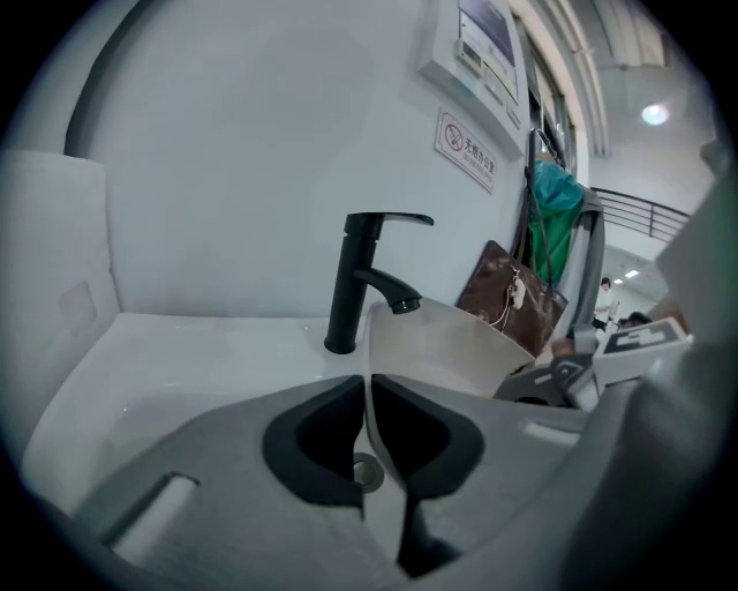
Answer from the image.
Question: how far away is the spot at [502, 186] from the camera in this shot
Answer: 0.41 m

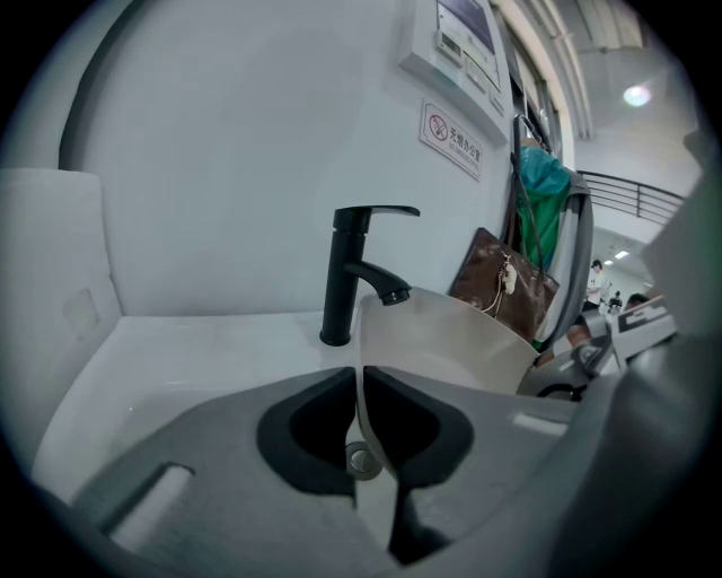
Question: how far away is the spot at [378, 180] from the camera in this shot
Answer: 0.28 m

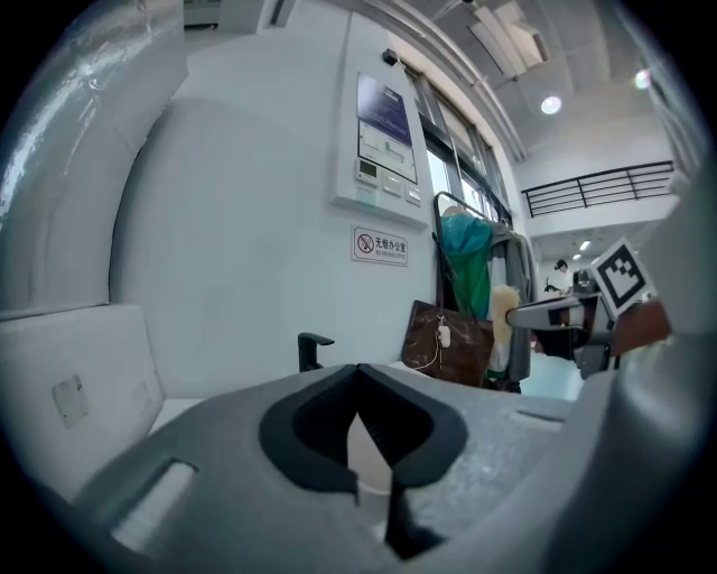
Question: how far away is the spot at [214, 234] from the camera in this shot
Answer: 0.33 m

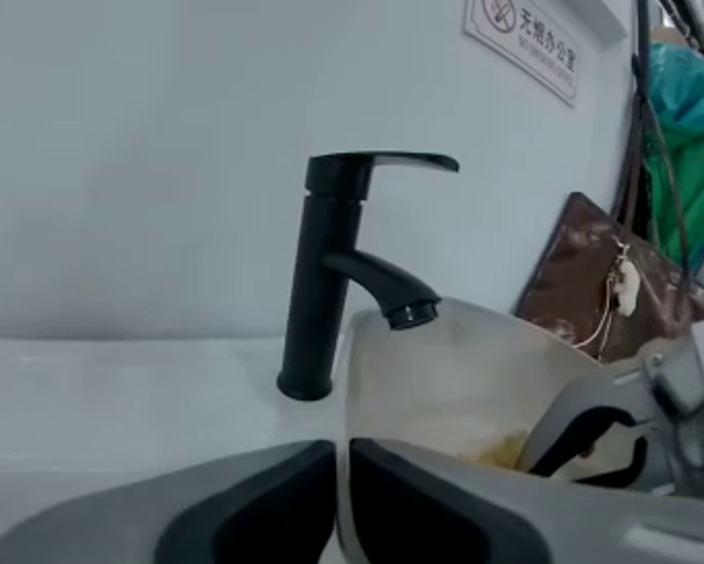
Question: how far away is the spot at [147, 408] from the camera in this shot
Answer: 0.18 m

